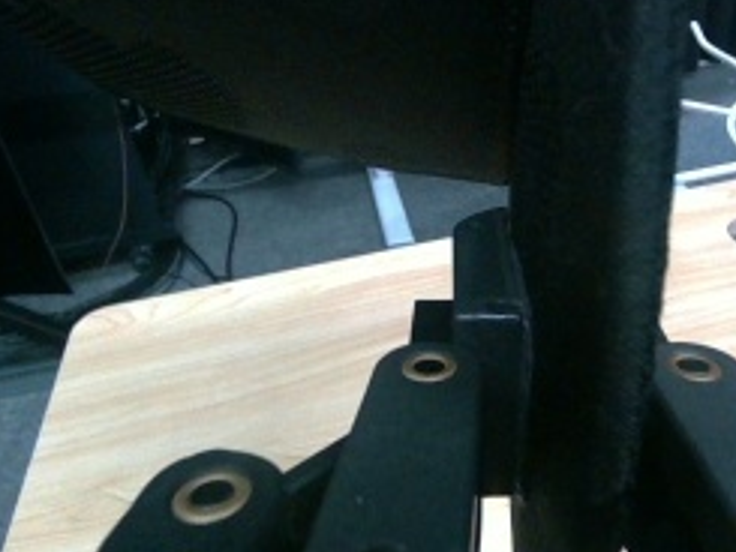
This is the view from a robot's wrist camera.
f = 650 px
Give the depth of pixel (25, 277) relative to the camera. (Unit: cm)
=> roughly 133.9 cm
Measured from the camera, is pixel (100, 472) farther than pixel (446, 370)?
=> yep
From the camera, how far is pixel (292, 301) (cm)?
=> roughly 51.6 cm
